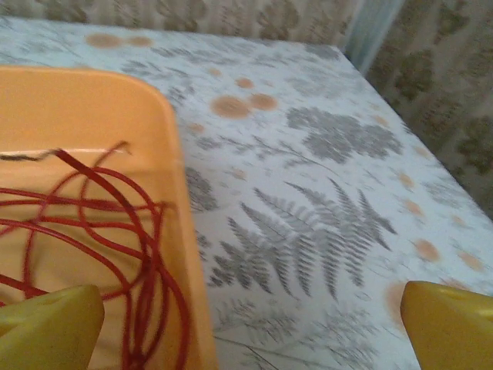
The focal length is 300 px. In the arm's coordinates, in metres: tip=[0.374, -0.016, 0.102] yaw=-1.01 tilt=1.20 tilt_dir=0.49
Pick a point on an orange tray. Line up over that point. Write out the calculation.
Orange tray: pixel (179, 185)
Spot straight below the gripper: (220, 367)
Gap right in the picture: about -0.032 m
Gap up in the picture: about 0.062 m
Picture right, in the arm's axes = (cos(yaw), sin(yaw)) = (cos(-1.01), sin(-1.01)) = (0.532, -0.847)
Picture up, in the arm's axes = (-sin(yaw), cos(yaw)) = (0.847, 0.532)
Move = gap right * picture right + gap up * picture up = -0.032 * (0.532, -0.847) + 0.062 * (0.847, 0.532) = (0.035, 0.060) m
Target = tip + move = (0.374, -0.016) + (0.035, 0.060) = (0.409, 0.044) m
Length of the move = sqrt(0.035^2 + 0.060^2) = 0.069 m
Lined up already (within 0.02 m)? 0.069 >= 0.02, so no
